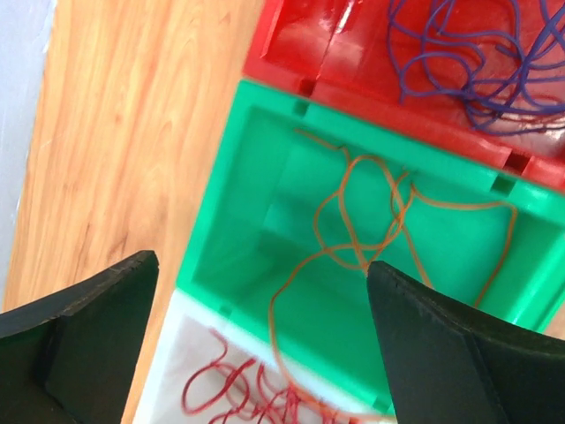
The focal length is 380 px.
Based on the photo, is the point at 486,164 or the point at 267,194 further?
the point at 267,194

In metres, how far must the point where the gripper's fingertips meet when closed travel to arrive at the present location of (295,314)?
0.08

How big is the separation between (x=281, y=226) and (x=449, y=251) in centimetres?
10.8

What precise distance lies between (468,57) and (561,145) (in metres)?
0.07

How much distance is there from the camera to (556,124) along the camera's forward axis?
0.20 meters

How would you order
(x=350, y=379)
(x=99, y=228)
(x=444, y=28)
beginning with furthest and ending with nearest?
1. (x=99, y=228)
2. (x=444, y=28)
3. (x=350, y=379)

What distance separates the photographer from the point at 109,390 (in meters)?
0.10

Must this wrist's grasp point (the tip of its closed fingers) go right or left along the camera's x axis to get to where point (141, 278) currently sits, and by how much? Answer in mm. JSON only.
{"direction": "left", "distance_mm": 41}

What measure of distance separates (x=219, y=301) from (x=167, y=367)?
6.5 centimetres

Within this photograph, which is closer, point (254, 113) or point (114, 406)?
point (114, 406)

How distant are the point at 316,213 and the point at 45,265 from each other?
0.956 feet

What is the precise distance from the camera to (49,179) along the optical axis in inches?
13.84

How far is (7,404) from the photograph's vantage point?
0.205 ft

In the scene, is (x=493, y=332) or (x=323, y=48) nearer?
(x=493, y=332)

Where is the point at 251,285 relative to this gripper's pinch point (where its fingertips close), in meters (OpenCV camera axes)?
(-0.010, 0.024, 0.079)

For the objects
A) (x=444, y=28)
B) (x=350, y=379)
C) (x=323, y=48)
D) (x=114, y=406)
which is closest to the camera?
(x=114, y=406)

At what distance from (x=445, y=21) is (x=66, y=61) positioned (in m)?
0.30

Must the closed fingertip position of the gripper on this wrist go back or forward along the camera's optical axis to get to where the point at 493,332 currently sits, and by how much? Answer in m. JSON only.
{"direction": "back", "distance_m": 0.068}

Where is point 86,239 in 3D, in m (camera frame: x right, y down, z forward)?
(-0.184, 0.026, 0.345)

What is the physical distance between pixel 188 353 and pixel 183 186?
12.7 cm

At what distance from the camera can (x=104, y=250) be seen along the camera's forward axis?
1.111 ft

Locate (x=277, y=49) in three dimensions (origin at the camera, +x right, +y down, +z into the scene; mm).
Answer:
(-3, -78, 183)

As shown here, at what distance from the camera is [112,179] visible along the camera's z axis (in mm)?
323

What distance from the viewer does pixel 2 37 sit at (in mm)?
295

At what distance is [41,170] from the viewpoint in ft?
1.16

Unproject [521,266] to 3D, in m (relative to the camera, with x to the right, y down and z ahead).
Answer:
(0.119, 0.027, 0.195)

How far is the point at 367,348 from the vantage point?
0.21 m
